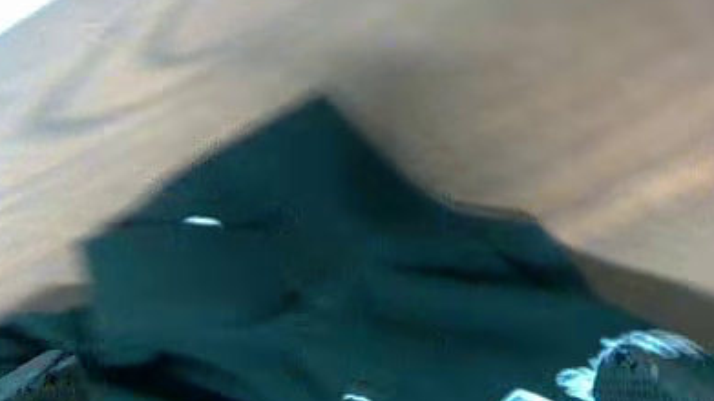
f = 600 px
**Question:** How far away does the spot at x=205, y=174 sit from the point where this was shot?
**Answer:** Around 34.0 cm.

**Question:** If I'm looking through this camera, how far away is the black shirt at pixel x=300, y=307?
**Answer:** Roughly 27.8 cm from the viewpoint.

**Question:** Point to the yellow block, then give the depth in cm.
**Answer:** I can't spot any yellow block.

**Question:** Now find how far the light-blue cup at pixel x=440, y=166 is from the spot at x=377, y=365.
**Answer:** I can't find the light-blue cup in this picture.

